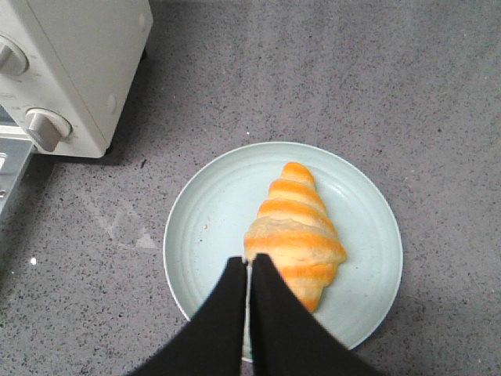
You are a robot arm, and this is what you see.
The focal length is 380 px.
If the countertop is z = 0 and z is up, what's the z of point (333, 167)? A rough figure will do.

approximately 20mm

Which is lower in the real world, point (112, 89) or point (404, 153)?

point (404, 153)

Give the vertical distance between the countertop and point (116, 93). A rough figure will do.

approximately 54mm

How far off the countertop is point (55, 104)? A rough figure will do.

approximately 102mm

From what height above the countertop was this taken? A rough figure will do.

approximately 326mm

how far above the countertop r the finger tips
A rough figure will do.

approximately 210mm

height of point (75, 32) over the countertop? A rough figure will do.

approximately 136mm

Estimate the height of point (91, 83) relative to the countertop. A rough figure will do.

approximately 94mm

